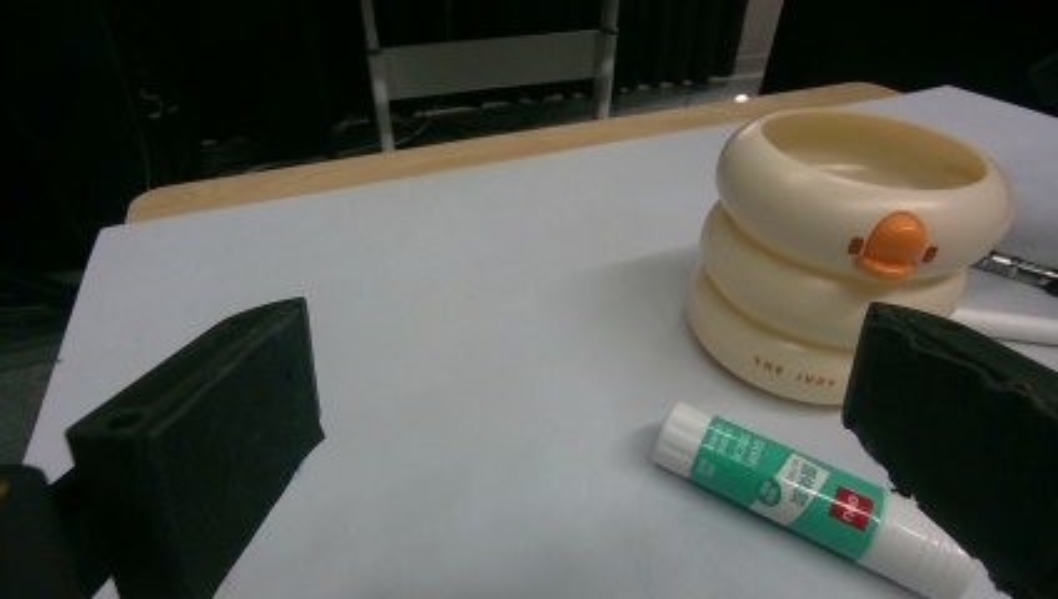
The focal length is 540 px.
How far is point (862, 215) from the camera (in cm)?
17.6
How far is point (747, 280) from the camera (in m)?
0.214
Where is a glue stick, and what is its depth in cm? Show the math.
Position in the image: (812, 492)
Opposite edges: (801, 534), (833, 467)
Span in the image = √((833 - 801)² + (534 - 467)²) = 74 px
Actual span ≈ 2.5 cm
Depth = focal length · actual span / span in the image = 540 · 2.5 / 74 = 18.2 cm
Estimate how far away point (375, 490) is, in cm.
19.8
